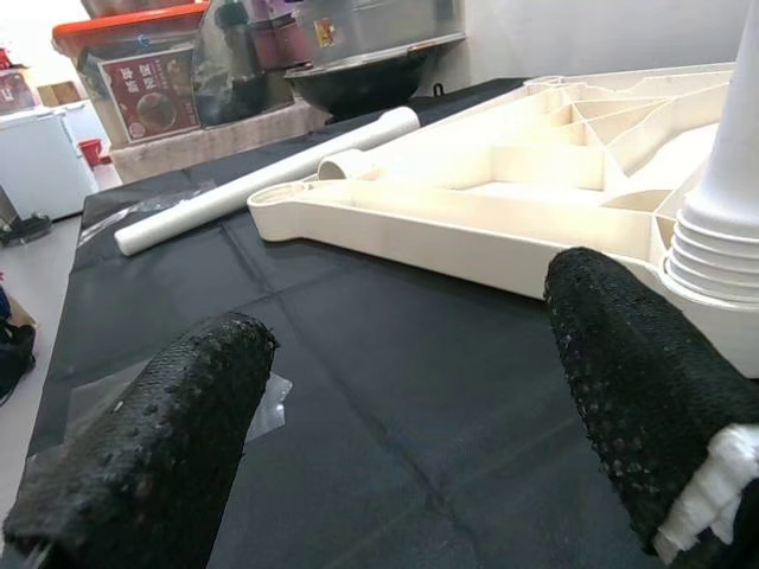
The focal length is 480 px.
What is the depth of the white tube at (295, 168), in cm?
56.0
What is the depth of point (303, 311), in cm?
31.4
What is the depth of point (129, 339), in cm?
32.5
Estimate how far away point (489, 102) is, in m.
0.494
